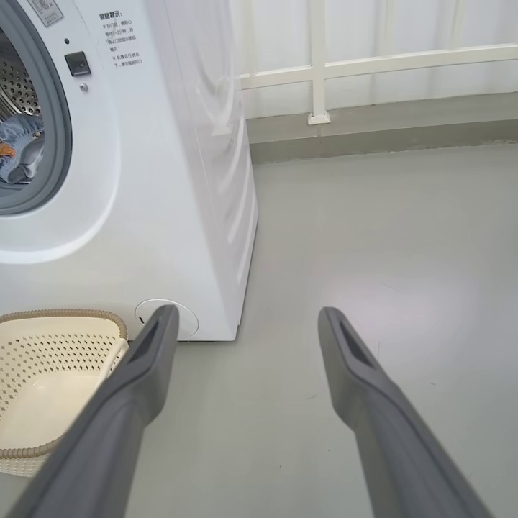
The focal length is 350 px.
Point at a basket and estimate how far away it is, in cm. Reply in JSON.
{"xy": [44, 355], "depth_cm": 59.9}
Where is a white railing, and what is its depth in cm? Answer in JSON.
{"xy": [321, 70], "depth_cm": 107.4}
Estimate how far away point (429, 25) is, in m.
1.004
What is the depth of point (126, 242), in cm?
47.5
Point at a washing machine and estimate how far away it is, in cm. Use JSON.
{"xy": [117, 232], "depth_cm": 46.7}
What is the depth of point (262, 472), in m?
0.433
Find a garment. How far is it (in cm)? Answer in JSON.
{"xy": [11, 150], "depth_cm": 51.5}
